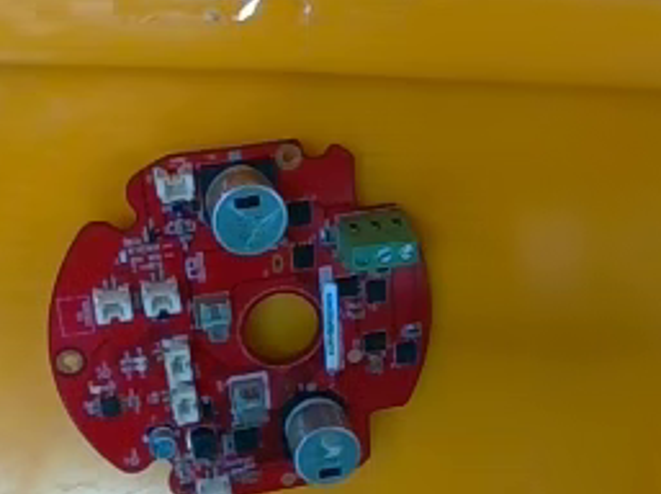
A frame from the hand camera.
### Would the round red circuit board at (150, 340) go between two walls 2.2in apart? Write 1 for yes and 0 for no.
0

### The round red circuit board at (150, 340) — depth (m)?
0.236

